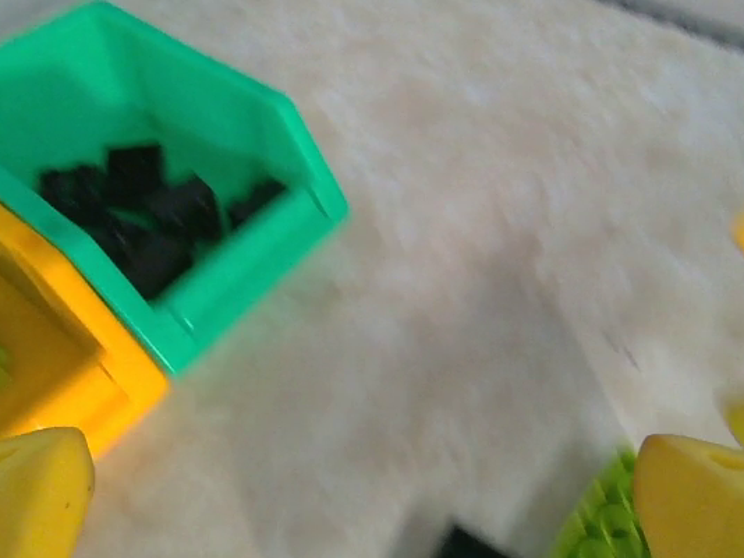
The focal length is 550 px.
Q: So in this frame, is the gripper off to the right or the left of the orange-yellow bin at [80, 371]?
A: right
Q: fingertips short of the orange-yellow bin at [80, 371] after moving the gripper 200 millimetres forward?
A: No
